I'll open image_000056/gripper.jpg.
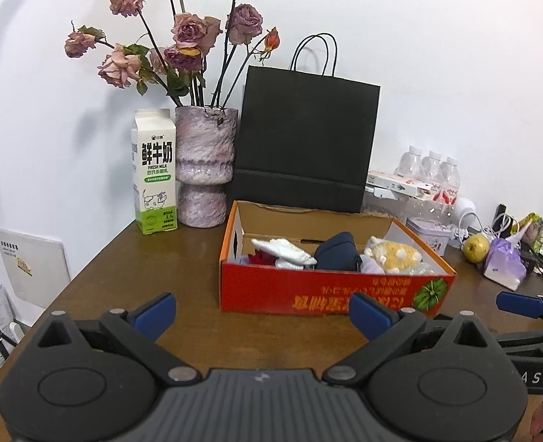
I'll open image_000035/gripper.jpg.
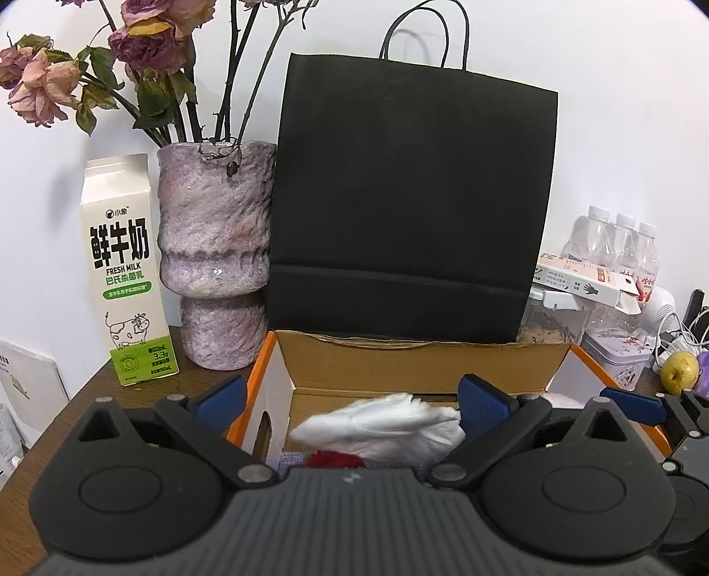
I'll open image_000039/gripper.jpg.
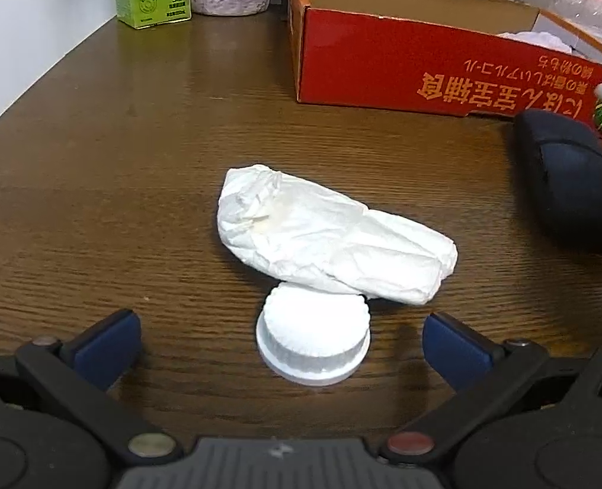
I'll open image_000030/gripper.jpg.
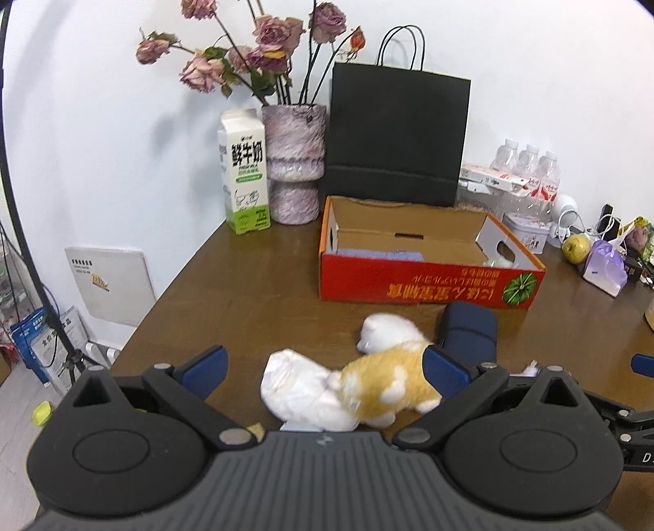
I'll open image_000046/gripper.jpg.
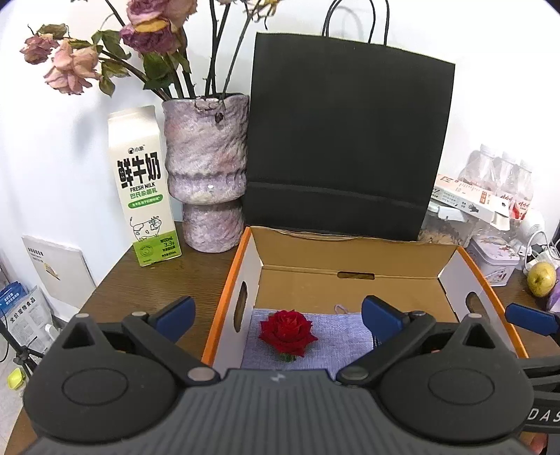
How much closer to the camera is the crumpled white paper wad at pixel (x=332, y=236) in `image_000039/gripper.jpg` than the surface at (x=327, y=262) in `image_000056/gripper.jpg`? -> 20.7 cm
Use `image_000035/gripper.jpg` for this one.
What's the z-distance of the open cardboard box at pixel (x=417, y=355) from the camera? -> approx. 30.9 cm
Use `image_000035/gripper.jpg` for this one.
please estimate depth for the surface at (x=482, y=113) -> approx. 24.1 cm
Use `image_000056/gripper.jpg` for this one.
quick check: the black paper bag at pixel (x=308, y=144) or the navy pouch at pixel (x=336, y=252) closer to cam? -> the navy pouch
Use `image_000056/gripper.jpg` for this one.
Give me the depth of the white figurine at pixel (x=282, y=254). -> approx. 36.3 cm
